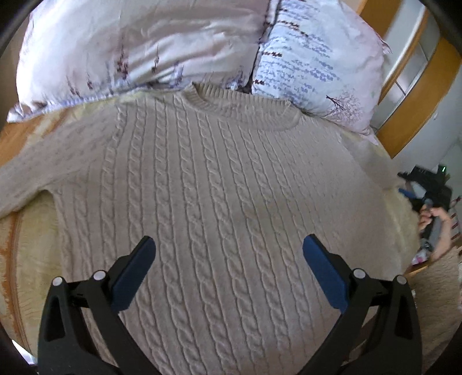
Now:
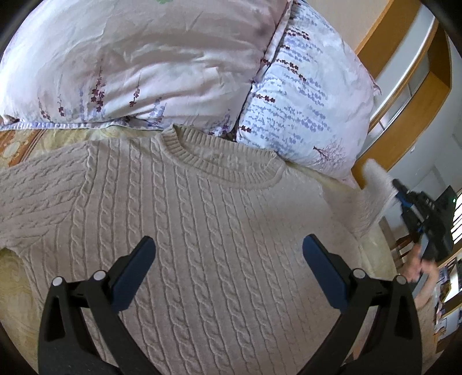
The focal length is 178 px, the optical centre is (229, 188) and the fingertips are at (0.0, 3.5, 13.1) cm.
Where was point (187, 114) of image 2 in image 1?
[204, 72]
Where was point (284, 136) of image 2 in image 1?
[295, 86]
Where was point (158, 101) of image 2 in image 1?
[176, 64]
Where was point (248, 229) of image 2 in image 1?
[266, 160]
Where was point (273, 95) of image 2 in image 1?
[280, 51]
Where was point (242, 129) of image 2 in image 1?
[256, 82]
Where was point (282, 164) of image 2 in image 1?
[297, 112]
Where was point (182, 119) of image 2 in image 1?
[200, 77]
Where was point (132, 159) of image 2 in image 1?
[158, 110]
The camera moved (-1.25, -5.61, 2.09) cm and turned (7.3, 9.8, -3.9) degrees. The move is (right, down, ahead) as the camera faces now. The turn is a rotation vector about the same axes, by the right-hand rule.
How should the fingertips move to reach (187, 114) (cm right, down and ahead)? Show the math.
Same point in image 1: (204, 72)
Lens distortion: too large to triangulate
Estimated depth ≈ 23.4 cm
Right of the camera ≈ -6.0 cm
Down from the camera ≈ -10.6 cm
Offset = (right, down, depth) - fingertips = (-6.0, -10.6, 23.4) - (0.0, 3.5, 13.1) = (-6.0, -14.1, 10.3) cm
Between the fingers? no
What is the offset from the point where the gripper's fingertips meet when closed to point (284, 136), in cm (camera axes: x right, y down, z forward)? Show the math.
Same point in image 1: (295, 86)
Lens distortion: too large to triangulate
Estimated depth ≈ 30.1 cm
Right of the camera ≈ 9.8 cm
Down from the camera ≈ -9.4 cm
Offset = (right, down, depth) - fingertips = (9.8, -9.4, 30.1) - (0.0, 3.5, 13.1) = (9.8, -12.9, 17.0) cm
Between the fingers? no
